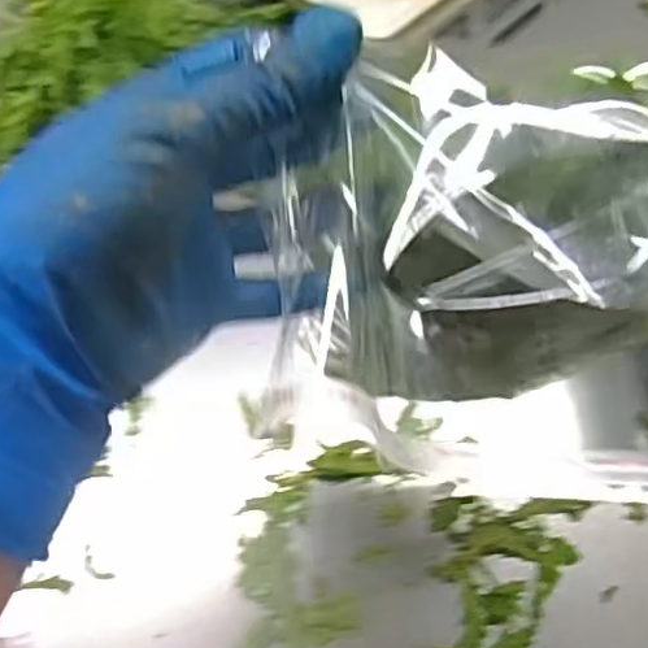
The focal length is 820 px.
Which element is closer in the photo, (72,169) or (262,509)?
(72,169)

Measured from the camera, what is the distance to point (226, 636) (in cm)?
50.0

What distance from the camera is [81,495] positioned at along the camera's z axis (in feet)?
1.751

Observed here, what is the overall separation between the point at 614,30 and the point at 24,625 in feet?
2.343

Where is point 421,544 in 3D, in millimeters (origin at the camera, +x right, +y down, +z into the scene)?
(65, 149, 542)

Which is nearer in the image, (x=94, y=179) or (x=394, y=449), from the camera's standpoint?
(x=94, y=179)

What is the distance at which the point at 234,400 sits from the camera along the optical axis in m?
0.580

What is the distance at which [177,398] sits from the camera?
0.573 meters

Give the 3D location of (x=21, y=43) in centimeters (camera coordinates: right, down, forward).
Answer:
(-21.9, -20.0, 60.3)

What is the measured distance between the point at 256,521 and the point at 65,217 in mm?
394

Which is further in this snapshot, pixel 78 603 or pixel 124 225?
pixel 78 603

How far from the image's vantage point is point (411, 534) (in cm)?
54.4

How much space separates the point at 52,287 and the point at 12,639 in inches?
15.54

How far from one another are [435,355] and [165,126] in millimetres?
210

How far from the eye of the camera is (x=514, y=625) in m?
0.524

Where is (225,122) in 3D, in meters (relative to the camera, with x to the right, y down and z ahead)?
(-0.024, -0.047, 0.198)

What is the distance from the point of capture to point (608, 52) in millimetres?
794

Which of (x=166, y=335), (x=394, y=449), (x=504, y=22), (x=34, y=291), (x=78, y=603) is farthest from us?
(x=504, y=22)

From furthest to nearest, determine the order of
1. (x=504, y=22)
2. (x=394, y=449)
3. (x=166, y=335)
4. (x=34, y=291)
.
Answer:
1. (x=504, y=22)
2. (x=394, y=449)
3. (x=166, y=335)
4. (x=34, y=291)

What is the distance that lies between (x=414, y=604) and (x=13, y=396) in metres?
0.405

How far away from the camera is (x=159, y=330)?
0.659ft

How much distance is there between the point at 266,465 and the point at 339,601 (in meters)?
0.105

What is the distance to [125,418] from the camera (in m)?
0.555
